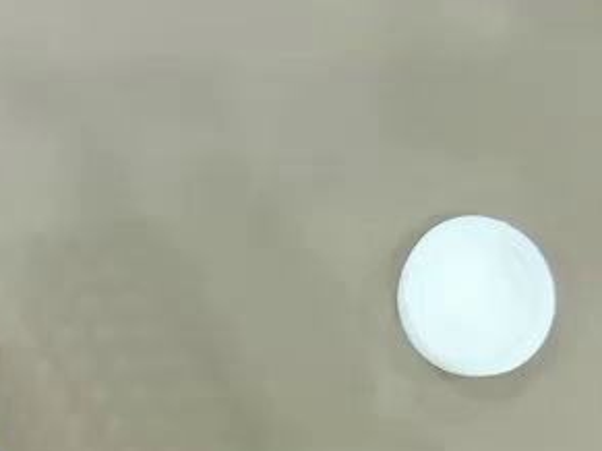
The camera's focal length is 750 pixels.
Determine the distance from the surface at [435, 371] to the surface at [199, 21]. Give it in centimetres. Answer: About 15.5 cm, straight-line.
Could you work out the distance between the surface at [137, 172] and the surface at [288, 356]? Give it in centimetres. Answer: I'd say 8.4 cm.
Distance of the surface at [435, 371] from the lens? Give it in centimetres. Answer: It's 25.1 cm away.
What's the depth to the surface at [288, 356]? Give it in centimetres. Answer: 24.9 cm or so.
What's the spatial distance between the surface at [431, 418] and the surface at [340, 274]? Give it in centimetres. Answer: About 5.8 cm.
If I'm looking through this camera, how far away is the surface at [340, 274]? Give it in centimetres. Answer: About 25.7 cm.
